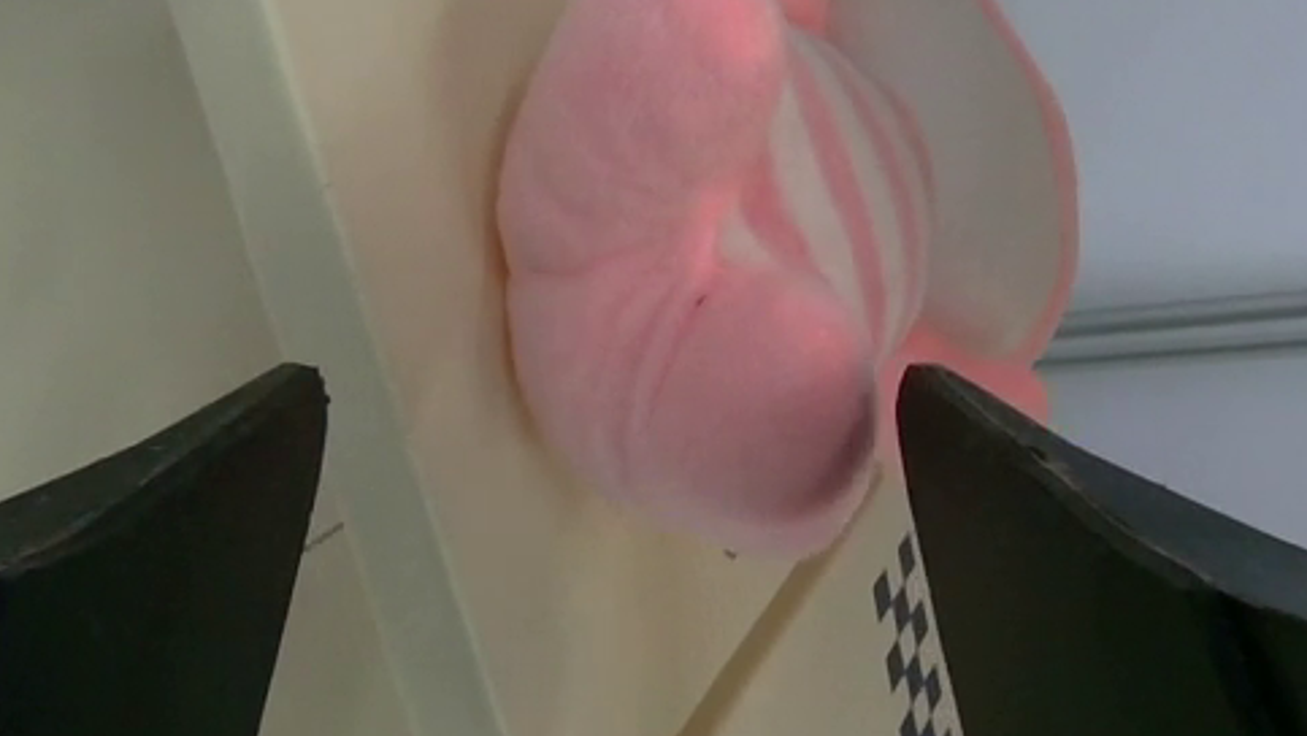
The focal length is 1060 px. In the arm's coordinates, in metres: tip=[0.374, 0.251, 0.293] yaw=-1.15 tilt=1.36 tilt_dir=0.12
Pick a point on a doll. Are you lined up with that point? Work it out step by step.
Doll: at (759, 271)
Spot straight below the gripper: (400, 411)
Gap right in the picture ≈ 0.017 m
Gap up in the picture ≈ 0.018 m
Picture right, in the arm's axes = (cos(yaw), sin(yaw)) = (cos(-1.15), sin(-1.15)) = (0.408, -0.913)
Picture up, in the arm's axes = (-sin(yaw), cos(yaw)) = (0.913, 0.408)
Move = gap right × picture right + gap up × picture up = 0.017 × (0.408, -0.913) + 0.018 × (0.913, 0.408) = (0.023, -0.008) m
New position = tip + move = (0.374, 0.251) + (0.023, -0.008) = (0.397, 0.243) m
Length of the move = √(0.023² + (-0.008)²) = 0.024 m
Lined up (within 0.02 m)? 0.024 ≥ 0.02, so no
